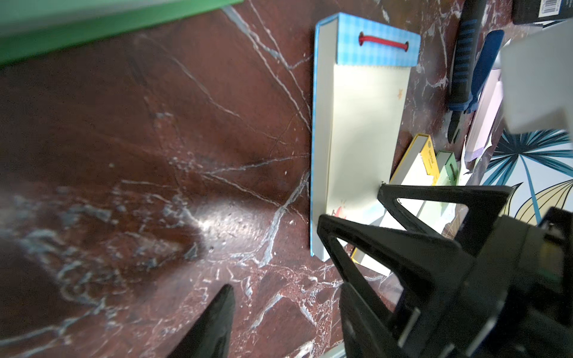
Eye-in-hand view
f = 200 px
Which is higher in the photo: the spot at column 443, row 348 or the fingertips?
The fingertips.

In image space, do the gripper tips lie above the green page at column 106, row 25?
No.

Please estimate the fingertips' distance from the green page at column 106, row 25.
4.5 inches.

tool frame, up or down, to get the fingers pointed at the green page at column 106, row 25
Up.

